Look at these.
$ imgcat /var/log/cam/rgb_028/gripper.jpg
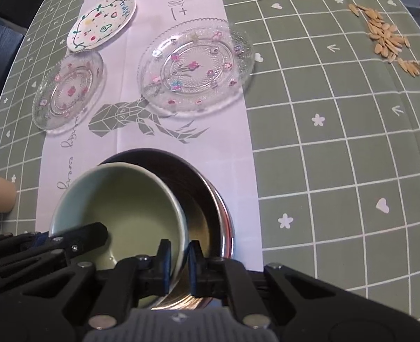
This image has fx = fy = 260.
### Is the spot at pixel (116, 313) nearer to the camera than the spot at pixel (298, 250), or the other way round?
the spot at pixel (116, 313)

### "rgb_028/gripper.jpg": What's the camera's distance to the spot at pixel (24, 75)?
42.9 cm

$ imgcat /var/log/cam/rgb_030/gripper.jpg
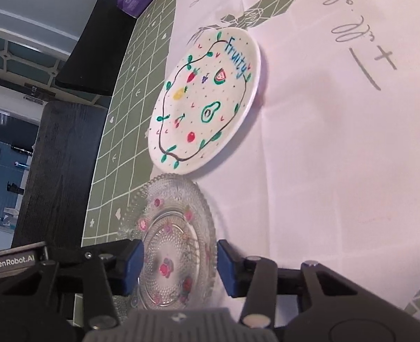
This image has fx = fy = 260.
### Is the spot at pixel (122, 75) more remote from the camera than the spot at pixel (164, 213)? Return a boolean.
true

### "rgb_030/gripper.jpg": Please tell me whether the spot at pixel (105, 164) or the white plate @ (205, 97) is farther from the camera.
the spot at pixel (105, 164)

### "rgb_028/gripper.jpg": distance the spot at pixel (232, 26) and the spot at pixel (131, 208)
27.6 cm

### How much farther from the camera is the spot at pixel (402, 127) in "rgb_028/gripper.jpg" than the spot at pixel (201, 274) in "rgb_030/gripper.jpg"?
5.4 cm

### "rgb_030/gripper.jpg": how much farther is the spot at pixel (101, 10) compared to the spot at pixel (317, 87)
46.9 cm

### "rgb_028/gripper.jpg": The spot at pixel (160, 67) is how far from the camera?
32.1 cm

